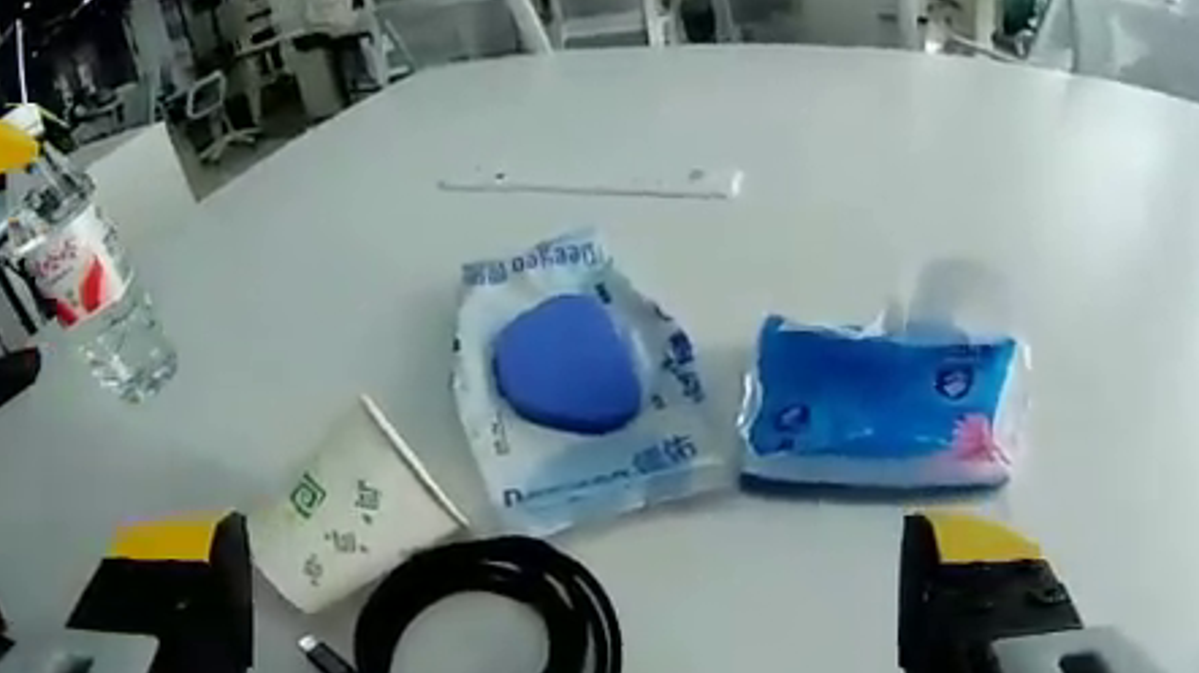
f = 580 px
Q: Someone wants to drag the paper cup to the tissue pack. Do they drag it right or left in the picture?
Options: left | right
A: right
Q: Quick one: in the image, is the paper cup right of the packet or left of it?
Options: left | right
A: left
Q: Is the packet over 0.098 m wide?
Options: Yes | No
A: Yes
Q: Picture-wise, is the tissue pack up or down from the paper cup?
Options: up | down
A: up
